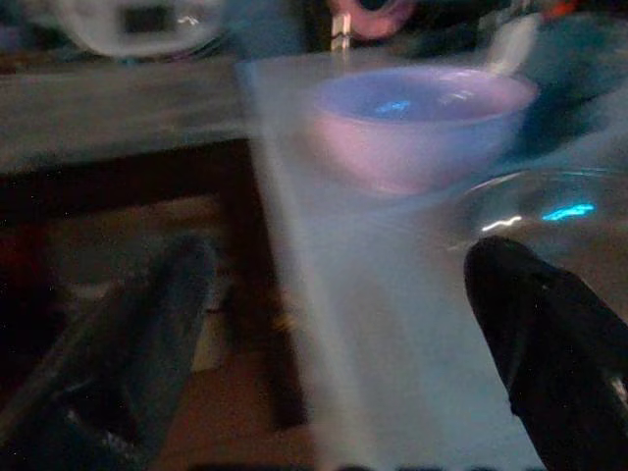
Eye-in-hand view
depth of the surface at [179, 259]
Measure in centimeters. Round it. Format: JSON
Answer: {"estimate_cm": 8}
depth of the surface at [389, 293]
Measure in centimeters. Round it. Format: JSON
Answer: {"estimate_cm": 21}
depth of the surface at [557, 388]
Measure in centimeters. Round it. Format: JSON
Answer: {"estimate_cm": 7}
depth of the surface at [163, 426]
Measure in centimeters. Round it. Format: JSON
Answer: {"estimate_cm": 7}
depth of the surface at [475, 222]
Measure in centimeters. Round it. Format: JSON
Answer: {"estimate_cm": 25}
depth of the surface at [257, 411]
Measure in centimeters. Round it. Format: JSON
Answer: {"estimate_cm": 85}
